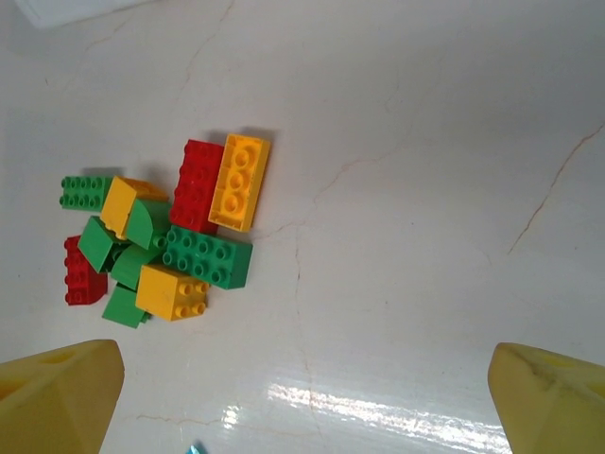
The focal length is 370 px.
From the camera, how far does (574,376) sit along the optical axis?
7.2 centimetres

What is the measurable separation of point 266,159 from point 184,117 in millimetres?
96

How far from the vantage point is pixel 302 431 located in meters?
0.236

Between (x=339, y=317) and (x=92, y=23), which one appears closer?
(x=339, y=317)

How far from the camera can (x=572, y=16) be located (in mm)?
178

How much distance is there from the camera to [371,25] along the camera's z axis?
0.228 m

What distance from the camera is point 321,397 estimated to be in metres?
0.231

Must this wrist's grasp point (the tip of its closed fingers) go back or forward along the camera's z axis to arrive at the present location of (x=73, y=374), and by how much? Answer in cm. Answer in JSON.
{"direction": "back", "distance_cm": 1.8}

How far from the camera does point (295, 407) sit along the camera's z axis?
239 millimetres

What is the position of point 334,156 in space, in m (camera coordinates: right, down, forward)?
(0.021, -0.045, 0.236)

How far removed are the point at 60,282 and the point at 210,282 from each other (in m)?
0.225

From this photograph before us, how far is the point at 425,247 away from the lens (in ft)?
0.674

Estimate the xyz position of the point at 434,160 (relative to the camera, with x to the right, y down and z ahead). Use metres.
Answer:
(0.074, -0.037, 0.206)

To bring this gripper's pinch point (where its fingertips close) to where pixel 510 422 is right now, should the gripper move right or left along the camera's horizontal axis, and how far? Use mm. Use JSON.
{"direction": "right", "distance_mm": 48}

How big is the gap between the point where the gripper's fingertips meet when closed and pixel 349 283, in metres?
0.135

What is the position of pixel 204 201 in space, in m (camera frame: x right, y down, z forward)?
(-0.068, -0.018, 0.263)

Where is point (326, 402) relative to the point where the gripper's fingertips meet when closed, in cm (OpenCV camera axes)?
(1.5, 7.5, 13.5)

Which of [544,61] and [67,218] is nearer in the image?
[544,61]

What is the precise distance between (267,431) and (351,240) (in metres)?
0.142

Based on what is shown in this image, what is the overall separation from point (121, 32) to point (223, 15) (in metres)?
0.129

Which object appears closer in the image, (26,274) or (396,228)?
(396,228)

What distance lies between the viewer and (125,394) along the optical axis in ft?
1.053

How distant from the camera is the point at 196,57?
11.80 inches

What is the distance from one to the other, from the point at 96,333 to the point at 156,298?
0.130m

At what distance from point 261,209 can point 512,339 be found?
6.62 inches

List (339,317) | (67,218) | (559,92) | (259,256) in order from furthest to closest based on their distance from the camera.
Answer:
1. (67,218)
2. (259,256)
3. (339,317)
4. (559,92)

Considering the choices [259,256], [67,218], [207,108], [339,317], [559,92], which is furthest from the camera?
[67,218]
